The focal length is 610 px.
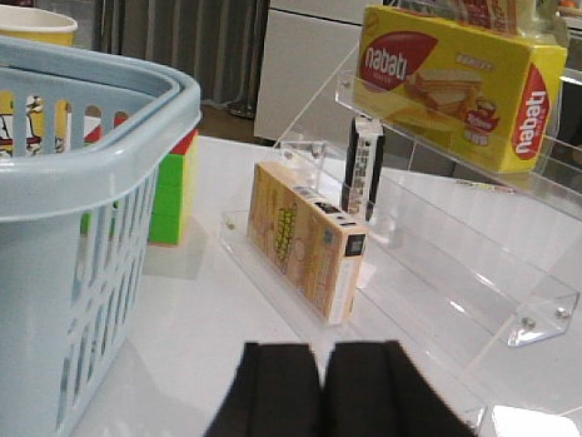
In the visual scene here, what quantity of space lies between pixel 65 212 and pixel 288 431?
16.2 cm

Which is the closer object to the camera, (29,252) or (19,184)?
(19,184)

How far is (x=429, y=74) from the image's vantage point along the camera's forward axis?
19.09 inches

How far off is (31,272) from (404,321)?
33.9 centimetres

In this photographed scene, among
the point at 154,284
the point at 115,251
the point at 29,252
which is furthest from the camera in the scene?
the point at 154,284

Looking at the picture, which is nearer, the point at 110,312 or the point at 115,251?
the point at 115,251

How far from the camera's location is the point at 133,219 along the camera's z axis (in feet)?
1.149

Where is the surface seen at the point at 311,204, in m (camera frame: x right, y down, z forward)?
(0.016, -0.011, 0.487)

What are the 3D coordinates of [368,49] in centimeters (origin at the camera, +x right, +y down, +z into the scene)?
(6.9, -15.1, 55.0)

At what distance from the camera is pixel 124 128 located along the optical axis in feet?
0.908

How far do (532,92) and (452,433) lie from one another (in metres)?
0.379

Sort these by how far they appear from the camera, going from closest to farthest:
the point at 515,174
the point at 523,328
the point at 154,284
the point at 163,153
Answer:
the point at 163,153, the point at 523,328, the point at 515,174, the point at 154,284

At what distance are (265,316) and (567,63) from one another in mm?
293

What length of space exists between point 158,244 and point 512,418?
33.6cm

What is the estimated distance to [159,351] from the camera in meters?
0.433

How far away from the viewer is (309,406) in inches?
3.68

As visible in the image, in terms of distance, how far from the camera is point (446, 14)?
0.529 m

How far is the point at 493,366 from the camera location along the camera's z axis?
1.552 feet

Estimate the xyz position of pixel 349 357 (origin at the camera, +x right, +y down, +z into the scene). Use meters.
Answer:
(0.010, 0.024, 0.106)

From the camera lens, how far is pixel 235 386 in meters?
0.099

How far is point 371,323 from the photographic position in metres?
0.501

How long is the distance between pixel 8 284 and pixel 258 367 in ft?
0.568

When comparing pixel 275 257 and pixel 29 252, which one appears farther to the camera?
pixel 275 257
